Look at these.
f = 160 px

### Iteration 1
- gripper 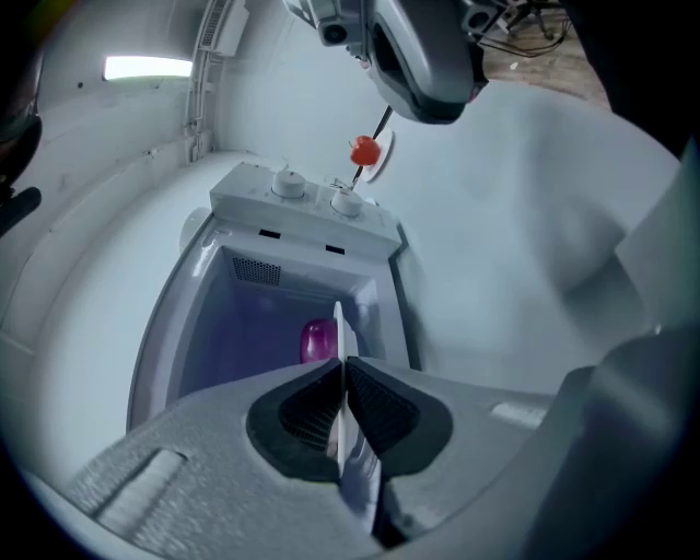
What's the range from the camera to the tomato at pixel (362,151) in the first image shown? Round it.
Around 0.36 metres.

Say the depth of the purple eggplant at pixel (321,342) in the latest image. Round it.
Around 0.15 metres.


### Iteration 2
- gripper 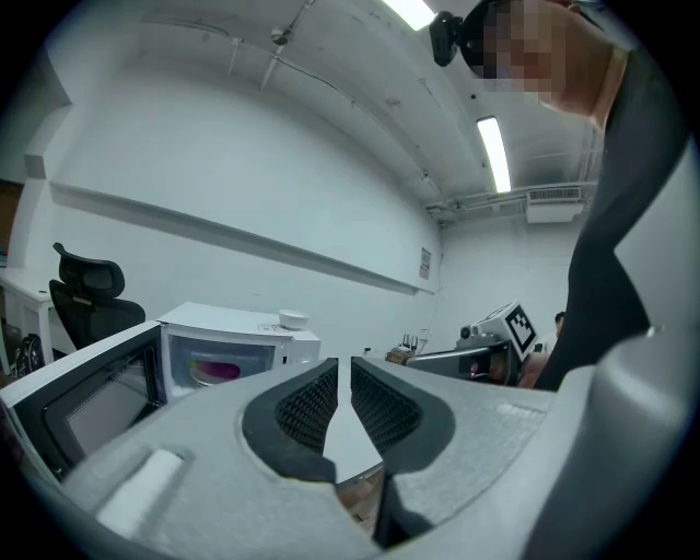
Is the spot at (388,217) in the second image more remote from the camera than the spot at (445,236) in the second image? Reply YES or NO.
NO.

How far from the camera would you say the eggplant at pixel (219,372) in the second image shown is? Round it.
Around 0.40 metres.

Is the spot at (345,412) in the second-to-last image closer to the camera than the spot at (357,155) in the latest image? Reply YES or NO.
YES.

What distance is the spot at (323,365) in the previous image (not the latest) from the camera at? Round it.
Around 0.10 metres.

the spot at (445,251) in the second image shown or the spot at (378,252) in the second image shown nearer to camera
The spot at (378,252) in the second image shown.

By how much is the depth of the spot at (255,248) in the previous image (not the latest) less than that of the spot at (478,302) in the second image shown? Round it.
2.50 metres.

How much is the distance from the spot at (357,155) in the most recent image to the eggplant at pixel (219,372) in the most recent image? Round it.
Around 2.43 metres.

